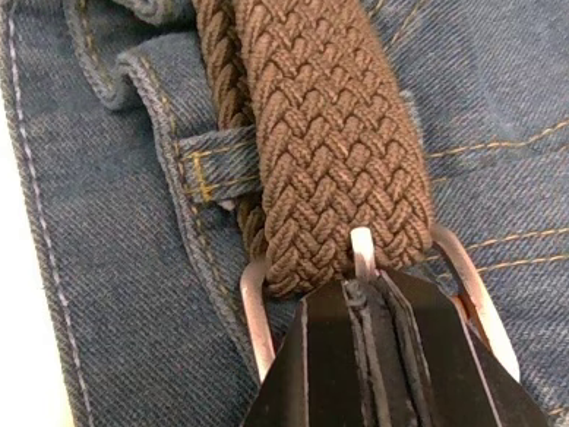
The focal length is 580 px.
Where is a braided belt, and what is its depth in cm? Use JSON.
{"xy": [316, 123], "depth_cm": 9.7}
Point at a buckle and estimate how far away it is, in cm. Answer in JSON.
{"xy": [360, 293], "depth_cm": 8.9}
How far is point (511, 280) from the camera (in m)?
0.120
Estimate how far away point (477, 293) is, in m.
0.101
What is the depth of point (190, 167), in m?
0.110
